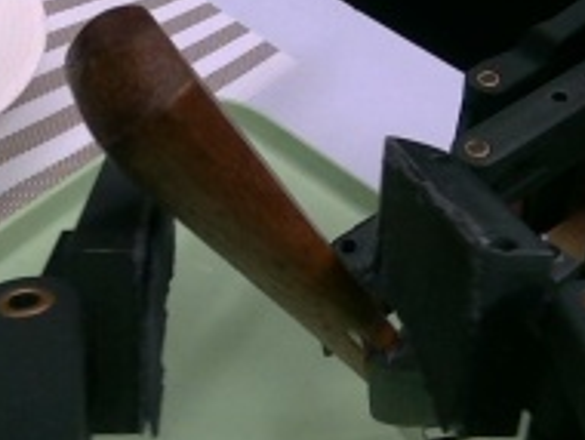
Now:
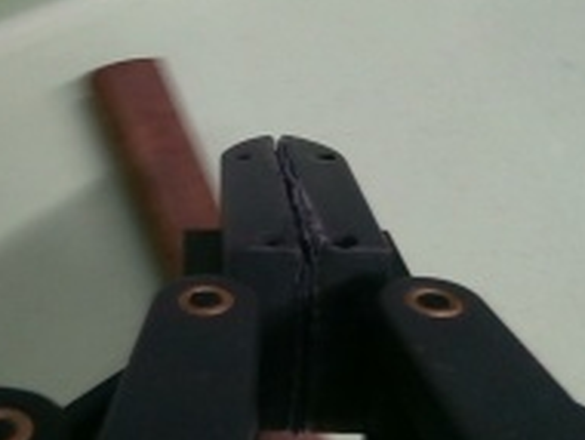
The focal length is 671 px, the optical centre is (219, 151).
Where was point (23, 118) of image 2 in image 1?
out of view
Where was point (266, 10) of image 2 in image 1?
out of view
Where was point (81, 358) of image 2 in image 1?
out of view
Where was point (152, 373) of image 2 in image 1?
on the gripper
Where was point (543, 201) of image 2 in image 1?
out of view
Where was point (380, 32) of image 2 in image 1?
out of view
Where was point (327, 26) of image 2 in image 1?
out of view
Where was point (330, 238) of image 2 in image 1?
out of view
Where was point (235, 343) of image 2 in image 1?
on the gripper
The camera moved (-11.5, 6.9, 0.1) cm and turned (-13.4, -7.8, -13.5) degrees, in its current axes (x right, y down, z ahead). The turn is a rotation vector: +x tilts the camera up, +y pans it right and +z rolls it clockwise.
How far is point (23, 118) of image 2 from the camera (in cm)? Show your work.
Match in image 1: out of view, so can't triangulate
Depth ≈ 13.2 cm
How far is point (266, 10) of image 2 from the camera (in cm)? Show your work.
Match in image 1: out of view, so can't triangulate
Depth ≈ 17.2 cm
